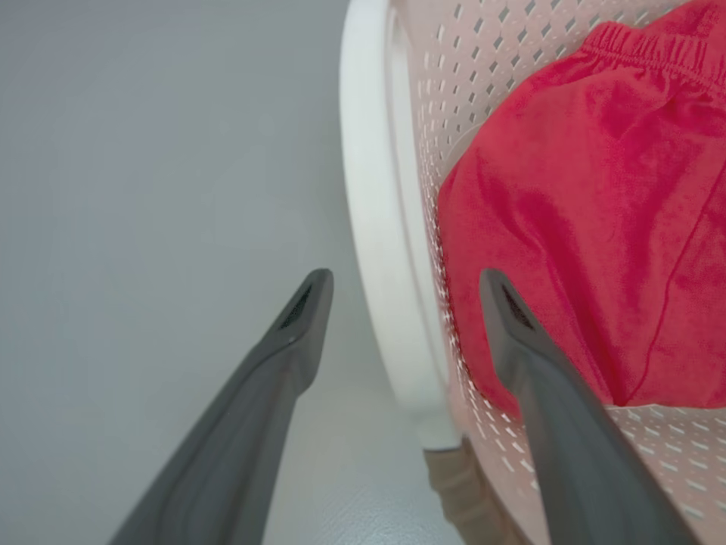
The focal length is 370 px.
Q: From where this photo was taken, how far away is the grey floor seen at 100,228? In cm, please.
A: Roughly 26.0cm.
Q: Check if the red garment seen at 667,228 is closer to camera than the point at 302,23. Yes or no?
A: Yes.
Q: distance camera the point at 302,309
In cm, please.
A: Roughly 9.3cm.
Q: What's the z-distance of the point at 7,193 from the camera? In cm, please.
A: Roughly 27.3cm.
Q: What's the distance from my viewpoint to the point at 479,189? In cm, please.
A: Roughly 17.2cm.
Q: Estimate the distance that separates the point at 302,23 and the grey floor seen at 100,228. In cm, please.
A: Roughly 20.0cm.
